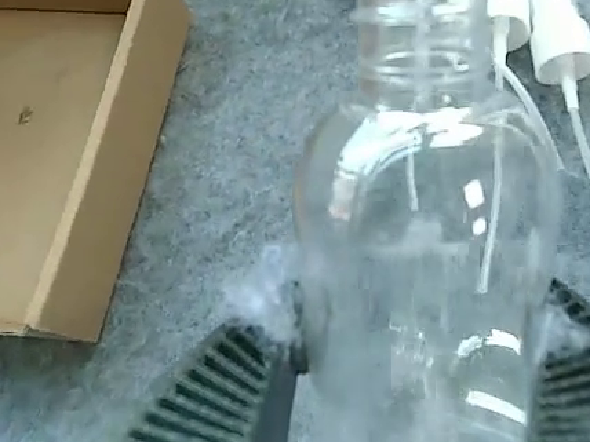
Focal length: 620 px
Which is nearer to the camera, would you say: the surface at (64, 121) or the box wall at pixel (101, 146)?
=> The box wall at pixel (101, 146)
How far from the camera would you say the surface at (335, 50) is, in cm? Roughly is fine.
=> Around 26 cm
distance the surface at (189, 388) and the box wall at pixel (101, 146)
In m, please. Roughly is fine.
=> Around 0.15 m
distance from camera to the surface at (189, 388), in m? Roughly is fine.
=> Around 0.10 m
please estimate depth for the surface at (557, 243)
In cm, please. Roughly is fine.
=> Around 22 cm
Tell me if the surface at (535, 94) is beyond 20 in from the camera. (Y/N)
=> N
